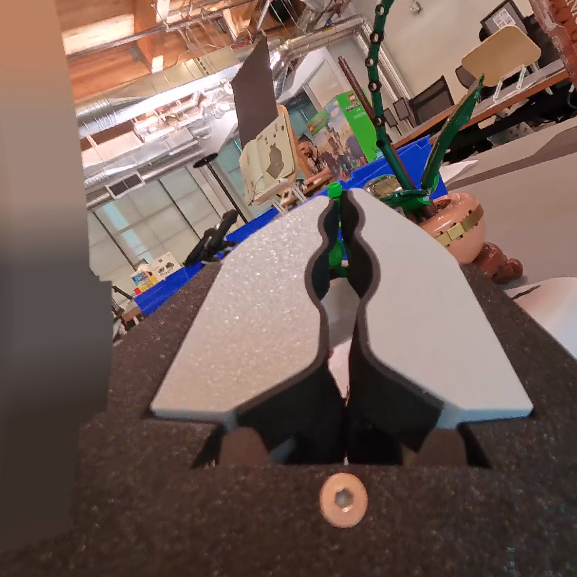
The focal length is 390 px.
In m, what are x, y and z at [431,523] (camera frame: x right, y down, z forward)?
(0.018, 0.028, 0.050)

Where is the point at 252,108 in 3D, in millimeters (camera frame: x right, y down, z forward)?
(-110, -588, 1232)

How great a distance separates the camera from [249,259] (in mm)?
98

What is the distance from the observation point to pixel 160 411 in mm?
71

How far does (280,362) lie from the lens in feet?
0.245

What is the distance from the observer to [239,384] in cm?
7.2

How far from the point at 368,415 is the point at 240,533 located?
3.4 cm

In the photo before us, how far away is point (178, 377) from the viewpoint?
0.075 m

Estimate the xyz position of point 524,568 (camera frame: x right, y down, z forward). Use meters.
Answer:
(0.027, 0.031, 0.046)

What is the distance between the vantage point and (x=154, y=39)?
4390 millimetres

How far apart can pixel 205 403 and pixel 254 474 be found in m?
0.017

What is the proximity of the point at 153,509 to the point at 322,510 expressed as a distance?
21 millimetres

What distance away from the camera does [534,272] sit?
26.1cm

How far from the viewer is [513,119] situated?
5.679ft

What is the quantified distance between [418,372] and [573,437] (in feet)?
0.082

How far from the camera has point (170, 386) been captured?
74 millimetres
